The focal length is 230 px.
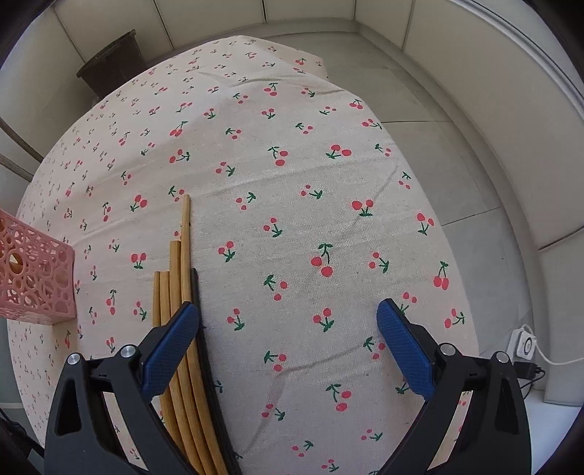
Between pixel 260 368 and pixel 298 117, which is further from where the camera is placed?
pixel 298 117

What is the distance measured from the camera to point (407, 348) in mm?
76

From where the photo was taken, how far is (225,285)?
0.121m

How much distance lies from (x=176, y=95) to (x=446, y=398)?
0.285 metres

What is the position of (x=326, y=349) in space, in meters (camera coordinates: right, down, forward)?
(0.020, 0.057, 0.107)

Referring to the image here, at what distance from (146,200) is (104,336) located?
4.29 inches

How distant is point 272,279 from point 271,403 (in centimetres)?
7.1

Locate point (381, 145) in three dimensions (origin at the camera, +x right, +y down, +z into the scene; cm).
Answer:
(6.9, -7.1, 14.5)

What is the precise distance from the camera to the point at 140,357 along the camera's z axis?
0.063 metres

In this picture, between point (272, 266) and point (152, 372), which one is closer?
point (152, 372)

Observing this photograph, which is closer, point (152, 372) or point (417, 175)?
point (152, 372)

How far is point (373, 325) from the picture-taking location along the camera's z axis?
0.109 meters

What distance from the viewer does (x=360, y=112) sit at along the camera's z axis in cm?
15.8

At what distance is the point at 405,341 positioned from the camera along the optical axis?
7.9cm

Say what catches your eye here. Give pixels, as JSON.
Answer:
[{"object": "power strip", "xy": [525, 348]}]

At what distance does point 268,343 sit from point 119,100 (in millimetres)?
340

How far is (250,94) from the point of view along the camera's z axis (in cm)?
16.2

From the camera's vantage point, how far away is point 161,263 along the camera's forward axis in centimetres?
12.7
